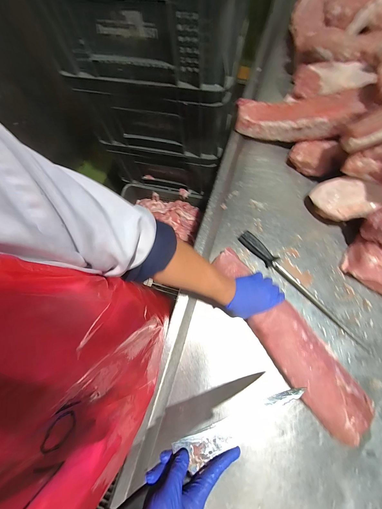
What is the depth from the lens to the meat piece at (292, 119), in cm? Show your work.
Opposite edges: (235, 122), (367, 111)
Real span across the view ≈ 40.8 cm
Apparent span = sqrt((367 - 235)^2 + (122 - 111)^2) = 132 px
Focal length ≈ 210 px
Depth = focal length * real span / apparent span = 210 * 40.8 / 132 = 64.9 cm
